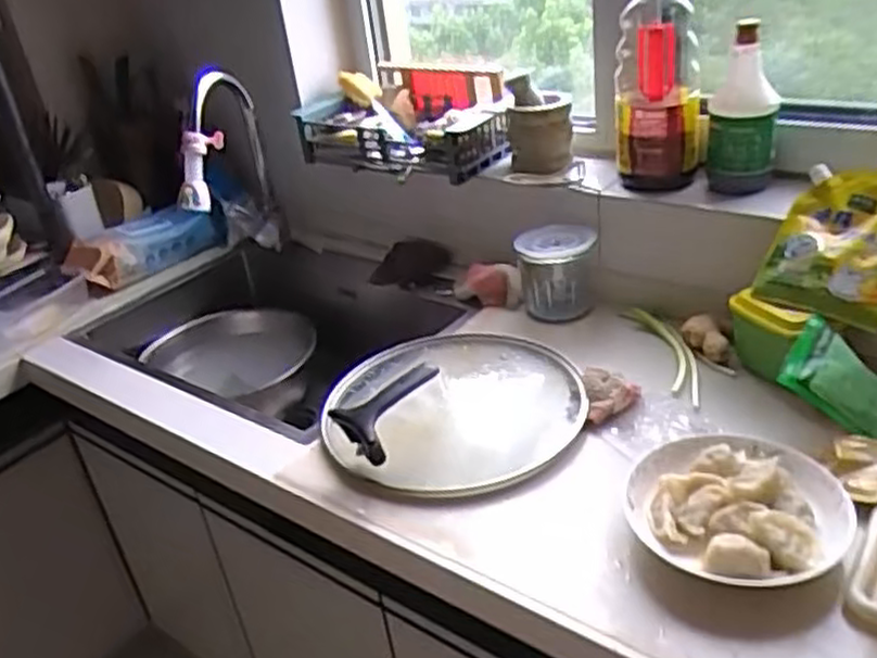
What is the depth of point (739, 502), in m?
0.781
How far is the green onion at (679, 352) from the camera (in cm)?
111.2
